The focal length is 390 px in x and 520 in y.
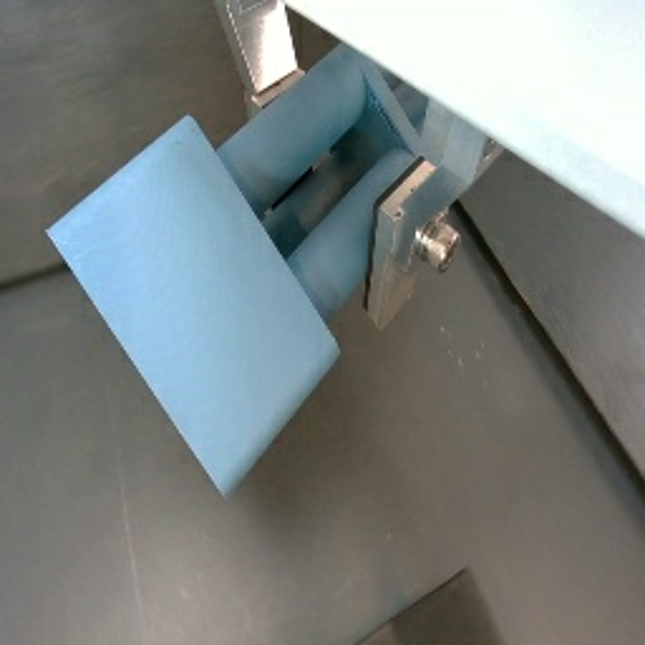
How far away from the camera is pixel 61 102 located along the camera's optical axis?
0.227 metres

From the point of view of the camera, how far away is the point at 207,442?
0.091 m

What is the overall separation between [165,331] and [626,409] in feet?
0.792

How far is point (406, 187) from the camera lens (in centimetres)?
10.8

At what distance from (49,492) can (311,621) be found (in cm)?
13.6

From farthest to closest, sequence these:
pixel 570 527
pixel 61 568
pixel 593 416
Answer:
pixel 593 416, pixel 570 527, pixel 61 568

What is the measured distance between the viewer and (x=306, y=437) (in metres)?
0.213

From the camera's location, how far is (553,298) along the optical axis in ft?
0.793

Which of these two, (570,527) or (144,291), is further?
(570,527)

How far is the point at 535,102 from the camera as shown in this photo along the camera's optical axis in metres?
0.061

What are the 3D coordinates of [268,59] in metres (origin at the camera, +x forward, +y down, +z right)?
(0.130, -0.066, -0.016)

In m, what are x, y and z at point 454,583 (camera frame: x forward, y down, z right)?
(0.155, 0.078, 0.056)

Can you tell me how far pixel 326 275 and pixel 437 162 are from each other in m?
0.040

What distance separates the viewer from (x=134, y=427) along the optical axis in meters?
0.209

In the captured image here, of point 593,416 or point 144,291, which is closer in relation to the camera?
point 144,291

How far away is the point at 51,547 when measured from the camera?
7.14 inches

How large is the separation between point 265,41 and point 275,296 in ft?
0.233

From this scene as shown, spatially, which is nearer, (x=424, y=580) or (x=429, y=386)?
(x=424, y=580)

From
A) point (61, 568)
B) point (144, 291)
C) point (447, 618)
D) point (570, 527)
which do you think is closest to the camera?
point (144, 291)

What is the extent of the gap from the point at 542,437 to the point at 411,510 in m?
0.087

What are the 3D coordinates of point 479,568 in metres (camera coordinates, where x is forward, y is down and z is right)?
(0.191, 0.090, 0.081)

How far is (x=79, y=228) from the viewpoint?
3.25 inches

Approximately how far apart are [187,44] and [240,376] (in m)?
0.213
